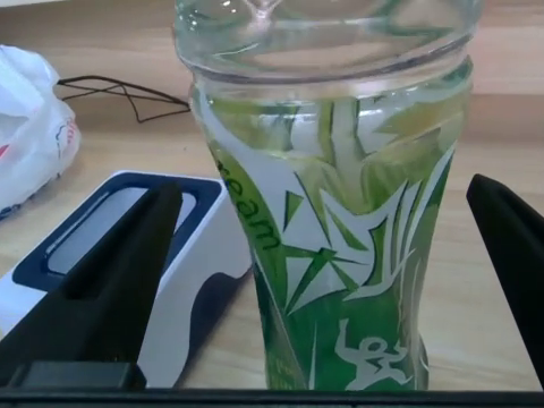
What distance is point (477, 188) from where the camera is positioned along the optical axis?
0.110 m

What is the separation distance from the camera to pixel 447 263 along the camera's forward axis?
0.234 meters

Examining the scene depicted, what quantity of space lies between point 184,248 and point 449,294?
156 mm

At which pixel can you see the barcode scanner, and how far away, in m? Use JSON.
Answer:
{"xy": [109, 255], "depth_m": 0.091}

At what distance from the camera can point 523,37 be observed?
1.250 feet

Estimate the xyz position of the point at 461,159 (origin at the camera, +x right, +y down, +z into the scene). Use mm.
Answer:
(174, -41, 326)

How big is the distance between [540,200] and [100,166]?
1.453 feet

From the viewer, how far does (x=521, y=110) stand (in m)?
0.381

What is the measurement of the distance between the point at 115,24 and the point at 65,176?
269mm

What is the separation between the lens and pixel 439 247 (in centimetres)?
24.6

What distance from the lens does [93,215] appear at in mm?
230

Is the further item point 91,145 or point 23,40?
point 23,40

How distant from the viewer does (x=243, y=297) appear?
242 millimetres

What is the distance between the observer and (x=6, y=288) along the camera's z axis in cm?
19.7

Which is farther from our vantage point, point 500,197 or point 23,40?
point 23,40

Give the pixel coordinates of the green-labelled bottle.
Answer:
(330,227)

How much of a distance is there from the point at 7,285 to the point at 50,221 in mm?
175

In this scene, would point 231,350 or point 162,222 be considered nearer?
point 162,222

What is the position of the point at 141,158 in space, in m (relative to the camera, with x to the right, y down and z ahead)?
(-0.152, -0.053, 0.442)
